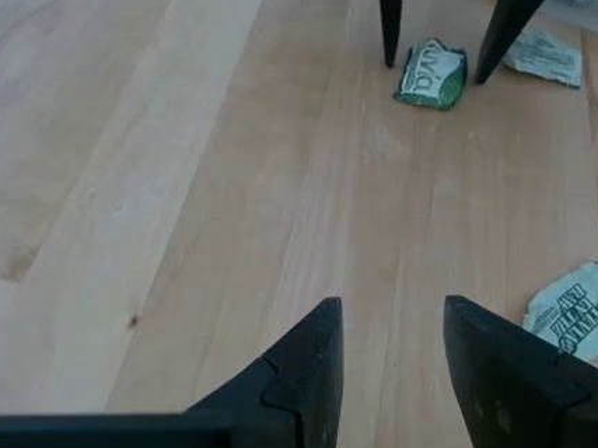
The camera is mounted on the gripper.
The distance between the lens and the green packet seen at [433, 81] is 23cm.
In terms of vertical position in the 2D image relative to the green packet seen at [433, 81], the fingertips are further down.
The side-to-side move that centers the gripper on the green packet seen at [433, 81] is 3cm to the right.
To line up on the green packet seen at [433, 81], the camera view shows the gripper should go up.
